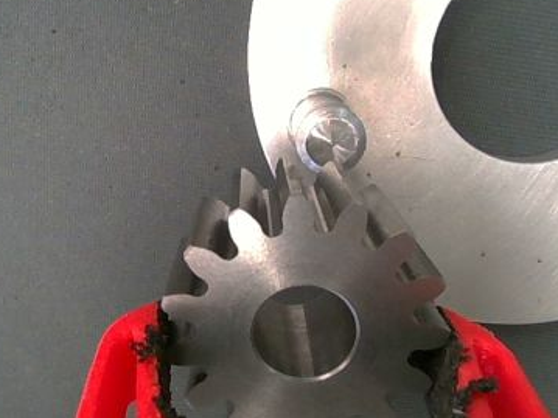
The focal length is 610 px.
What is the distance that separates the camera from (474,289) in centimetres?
16.8

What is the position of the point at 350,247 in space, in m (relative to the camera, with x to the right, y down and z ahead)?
(0.010, 0.005, 0.085)

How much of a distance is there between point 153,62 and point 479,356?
108 millimetres

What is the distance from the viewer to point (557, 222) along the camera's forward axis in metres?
0.163

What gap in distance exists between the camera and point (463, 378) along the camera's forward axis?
0.264 ft

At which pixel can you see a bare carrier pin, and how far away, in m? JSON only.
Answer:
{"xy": [328, 132], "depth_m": 0.143}

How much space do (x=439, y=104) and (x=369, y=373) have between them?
0.292 feet

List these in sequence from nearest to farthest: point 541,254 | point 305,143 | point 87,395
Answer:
point 87,395
point 305,143
point 541,254

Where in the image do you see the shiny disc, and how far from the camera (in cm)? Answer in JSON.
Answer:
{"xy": [390, 38], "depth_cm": 15.0}

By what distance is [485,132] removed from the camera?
6.31 inches

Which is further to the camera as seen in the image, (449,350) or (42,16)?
(42,16)

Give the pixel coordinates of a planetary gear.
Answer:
[302, 333]

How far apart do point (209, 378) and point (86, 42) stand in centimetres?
10.0

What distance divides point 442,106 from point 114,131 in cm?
8.6

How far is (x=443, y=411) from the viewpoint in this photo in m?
0.083

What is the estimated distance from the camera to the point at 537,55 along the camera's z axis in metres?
0.155

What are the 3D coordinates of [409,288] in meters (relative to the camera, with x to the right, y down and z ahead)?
(0.018, 0.011, 0.087)

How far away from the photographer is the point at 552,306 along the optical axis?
0.558 ft

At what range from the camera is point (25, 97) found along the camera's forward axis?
0.508 ft

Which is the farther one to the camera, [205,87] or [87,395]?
[205,87]
